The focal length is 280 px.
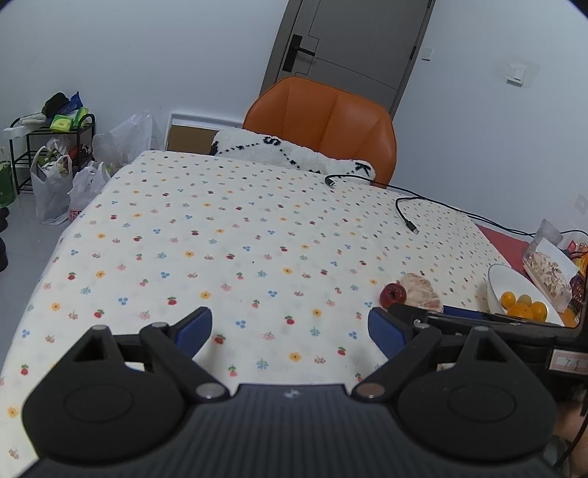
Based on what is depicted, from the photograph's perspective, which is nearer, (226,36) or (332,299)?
(332,299)

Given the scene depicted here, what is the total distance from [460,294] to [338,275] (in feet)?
0.581

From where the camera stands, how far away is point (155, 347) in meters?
0.077

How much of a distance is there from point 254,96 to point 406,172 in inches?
39.74

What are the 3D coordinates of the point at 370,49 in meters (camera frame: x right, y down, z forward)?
(0.483, -1.204, 1.313)

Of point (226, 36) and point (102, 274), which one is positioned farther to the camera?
point (226, 36)

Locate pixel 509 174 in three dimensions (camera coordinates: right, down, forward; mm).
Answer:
(902, -295, 834)

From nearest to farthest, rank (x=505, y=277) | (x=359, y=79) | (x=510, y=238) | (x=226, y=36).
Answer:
(x=505, y=277) < (x=510, y=238) < (x=226, y=36) < (x=359, y=79)

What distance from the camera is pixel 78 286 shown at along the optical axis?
0.160 m

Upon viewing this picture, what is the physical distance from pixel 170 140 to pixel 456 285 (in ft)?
5.020

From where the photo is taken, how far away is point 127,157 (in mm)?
1182

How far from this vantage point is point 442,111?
3.932 feet

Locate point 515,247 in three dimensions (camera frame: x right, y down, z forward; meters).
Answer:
(0.633, 0.004, 0.581)

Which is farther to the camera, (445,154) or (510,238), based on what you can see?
(445,154)

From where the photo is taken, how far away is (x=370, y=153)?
2.573 ft

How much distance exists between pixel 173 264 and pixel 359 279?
177mm

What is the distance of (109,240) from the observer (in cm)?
20.7

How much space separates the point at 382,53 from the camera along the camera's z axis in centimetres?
133.7

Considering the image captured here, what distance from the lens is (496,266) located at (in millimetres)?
314

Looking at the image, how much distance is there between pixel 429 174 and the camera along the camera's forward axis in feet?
4.307

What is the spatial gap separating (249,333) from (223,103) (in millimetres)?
1561

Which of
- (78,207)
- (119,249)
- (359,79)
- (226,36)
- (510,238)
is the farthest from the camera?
(359,79)

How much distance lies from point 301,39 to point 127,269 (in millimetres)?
1591
